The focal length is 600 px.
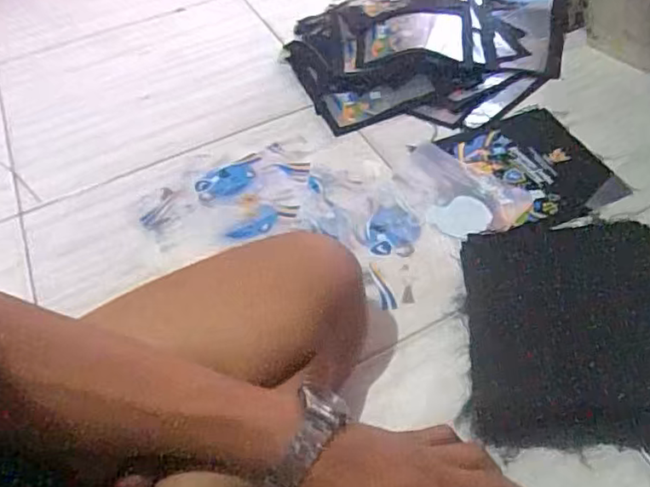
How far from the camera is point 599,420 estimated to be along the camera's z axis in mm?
450

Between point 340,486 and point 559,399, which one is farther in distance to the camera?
point 559,399

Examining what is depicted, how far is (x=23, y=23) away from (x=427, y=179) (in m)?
0.846

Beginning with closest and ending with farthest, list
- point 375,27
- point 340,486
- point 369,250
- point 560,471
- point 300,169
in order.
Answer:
point 340,486 → point 560,471 → point 369,250 → point 300,169 → point 375,27

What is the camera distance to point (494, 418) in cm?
47.1

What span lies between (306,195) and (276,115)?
0.164m

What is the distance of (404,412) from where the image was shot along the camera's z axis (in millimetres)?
483

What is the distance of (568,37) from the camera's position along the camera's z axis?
778 millimetres

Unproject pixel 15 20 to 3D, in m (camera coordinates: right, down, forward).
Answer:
(-0.523, -0.388, 1.149)

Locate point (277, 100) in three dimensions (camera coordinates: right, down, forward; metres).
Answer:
(-0.059, -0.189, 0.813)

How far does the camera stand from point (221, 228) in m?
0.673

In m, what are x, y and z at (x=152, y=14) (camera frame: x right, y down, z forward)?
(-0.281, -0.383, 1.066)

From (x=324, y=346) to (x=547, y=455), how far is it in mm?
192

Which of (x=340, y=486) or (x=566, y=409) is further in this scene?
(x=566, y=409)

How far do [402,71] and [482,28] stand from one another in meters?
0.137

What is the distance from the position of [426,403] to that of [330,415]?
0.380 feet

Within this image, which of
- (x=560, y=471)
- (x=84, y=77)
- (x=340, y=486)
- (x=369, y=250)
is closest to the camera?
(x=340, y=486)

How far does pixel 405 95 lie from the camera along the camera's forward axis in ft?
2.483

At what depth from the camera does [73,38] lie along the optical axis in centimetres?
105.1

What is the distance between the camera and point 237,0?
1.001 meters

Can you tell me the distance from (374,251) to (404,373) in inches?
5.73

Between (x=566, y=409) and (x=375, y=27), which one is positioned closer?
(x=566, y=409)

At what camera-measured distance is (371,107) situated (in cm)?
76.2
